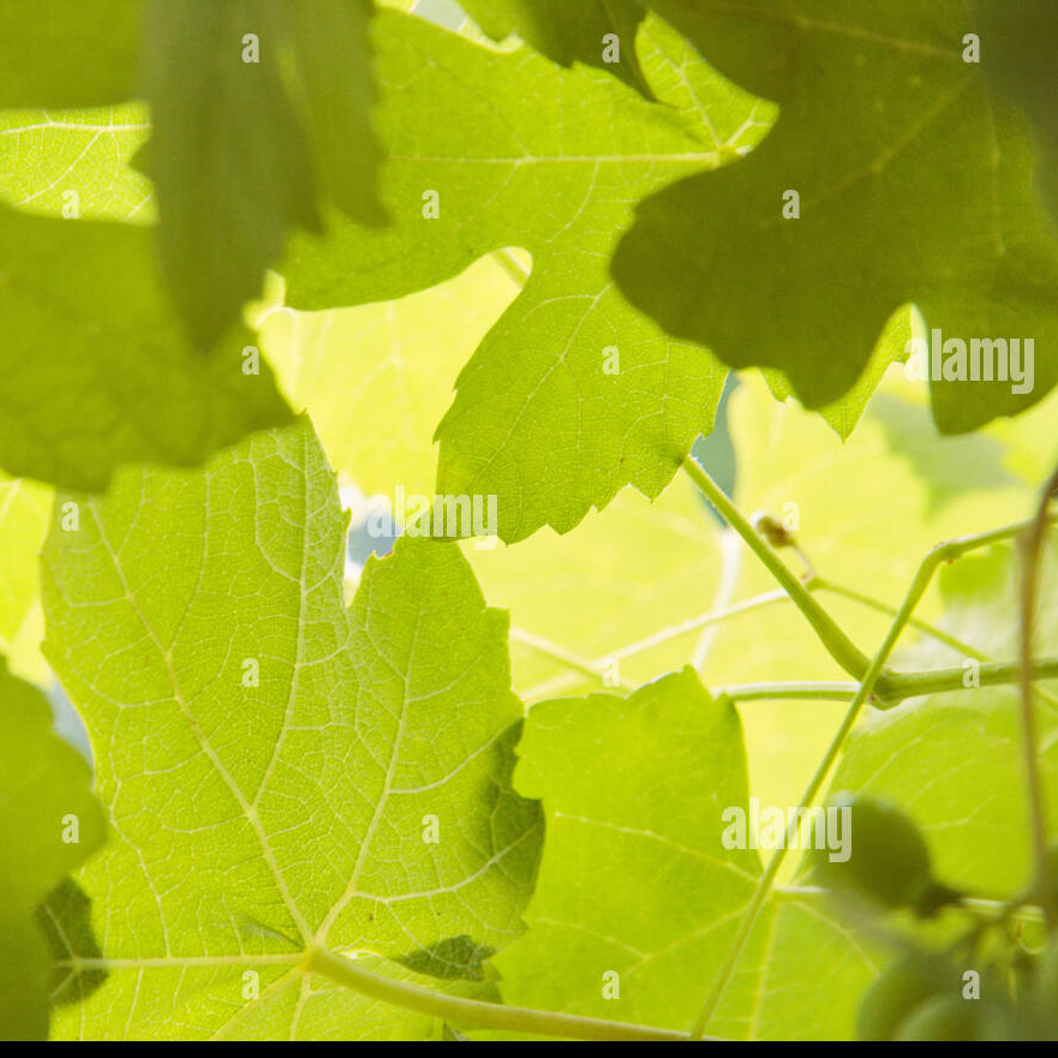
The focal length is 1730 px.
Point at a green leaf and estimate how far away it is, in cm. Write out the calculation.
Position in the image: (281, 749)
Opposite edges: (215, 464), (347, 1032)
Size in the image = sqrt((347 - 215)^2 + (1032 - 464)^2) = 583 px
Real size ≈ 6.7 cm
Depth = focal length * real size / size in the image = 1730 * 6.7 / 583 = 19.9 cm
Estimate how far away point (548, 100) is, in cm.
19.9
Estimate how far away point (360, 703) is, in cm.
20.1
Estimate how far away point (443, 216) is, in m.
0.20
